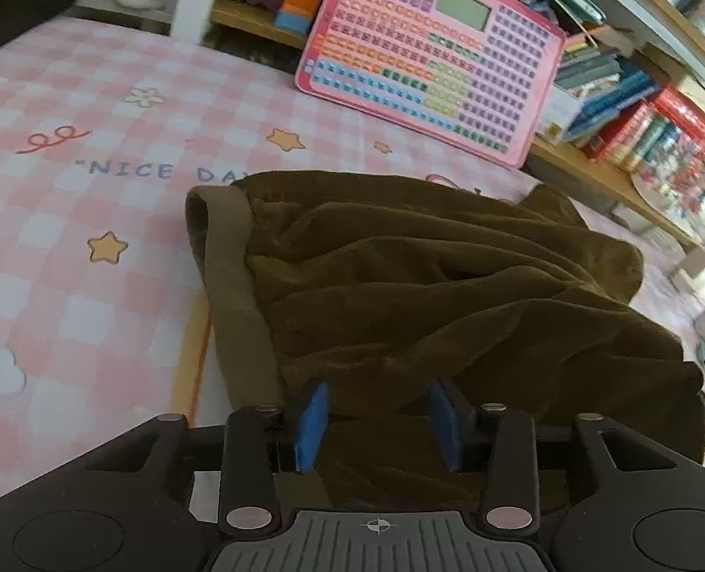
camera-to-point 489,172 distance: 52 cm
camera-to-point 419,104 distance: 49 cm
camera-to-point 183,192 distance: 29 cm
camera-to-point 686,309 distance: 55 cm
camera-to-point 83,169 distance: 27 cm
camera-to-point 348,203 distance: 29 cm
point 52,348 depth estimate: 19 cm
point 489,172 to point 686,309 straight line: 39 cm
